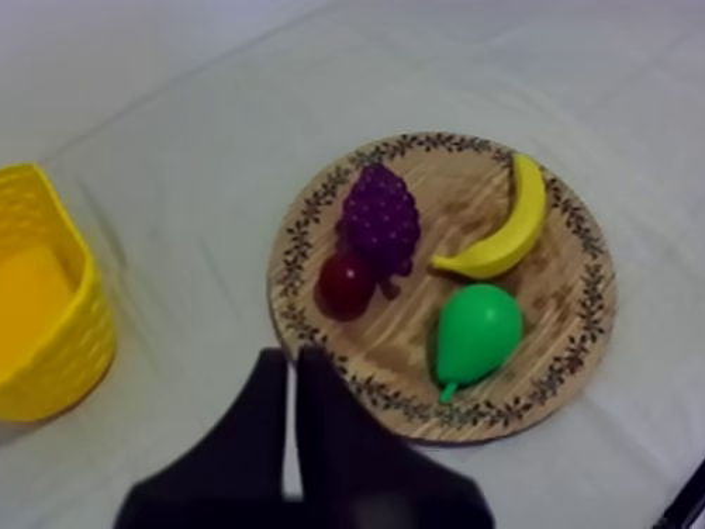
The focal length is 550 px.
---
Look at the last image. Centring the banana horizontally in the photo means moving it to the left.
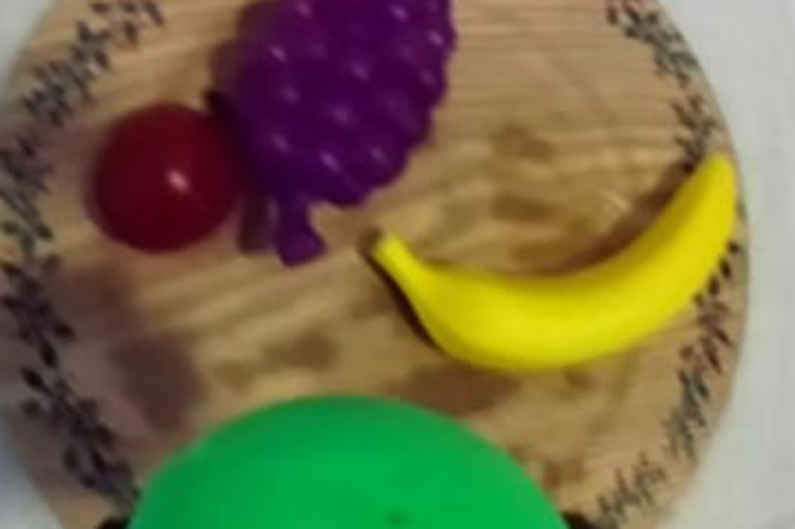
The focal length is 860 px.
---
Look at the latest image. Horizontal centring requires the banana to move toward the left.
